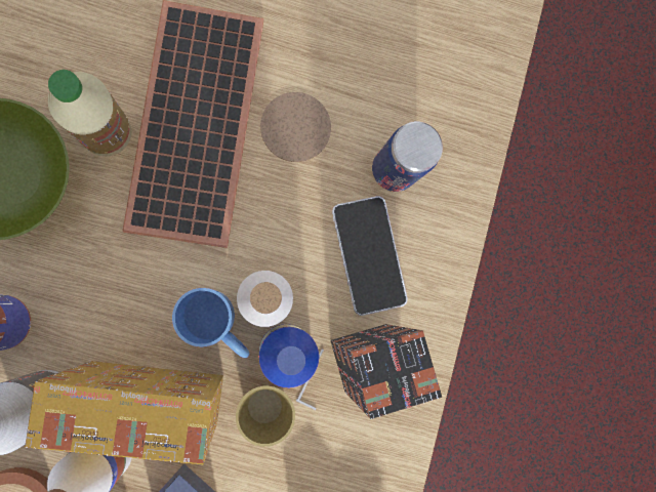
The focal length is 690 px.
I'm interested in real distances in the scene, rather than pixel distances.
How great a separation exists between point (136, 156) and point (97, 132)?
0.098 metres

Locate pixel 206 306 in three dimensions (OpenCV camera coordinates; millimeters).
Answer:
(-152, 76, 864)

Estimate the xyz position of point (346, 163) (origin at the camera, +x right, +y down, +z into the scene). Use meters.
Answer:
(0.025, -0.108, 0.901)

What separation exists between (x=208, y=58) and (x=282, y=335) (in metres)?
0.370

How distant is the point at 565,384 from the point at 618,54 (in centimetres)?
94.2

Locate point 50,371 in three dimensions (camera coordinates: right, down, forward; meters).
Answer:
(-0.334, 0.151, 0.832)

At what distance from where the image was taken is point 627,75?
1.961 meters

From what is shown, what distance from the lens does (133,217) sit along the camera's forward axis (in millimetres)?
852

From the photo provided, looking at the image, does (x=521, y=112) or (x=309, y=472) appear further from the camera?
(x=521, y=112)

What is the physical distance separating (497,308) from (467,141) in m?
1.033

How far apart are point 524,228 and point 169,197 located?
127.0cm

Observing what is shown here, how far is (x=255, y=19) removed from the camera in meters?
0.890

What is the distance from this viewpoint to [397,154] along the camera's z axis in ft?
2.517

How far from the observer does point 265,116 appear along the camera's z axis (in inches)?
35.10

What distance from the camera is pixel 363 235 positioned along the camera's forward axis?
0.887m

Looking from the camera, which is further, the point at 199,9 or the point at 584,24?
the point at 584,24

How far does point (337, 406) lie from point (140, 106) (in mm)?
457

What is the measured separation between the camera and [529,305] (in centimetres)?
187.7

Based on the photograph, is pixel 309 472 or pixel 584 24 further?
pixel 584 24

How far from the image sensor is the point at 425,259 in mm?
901

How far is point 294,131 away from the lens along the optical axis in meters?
0.894
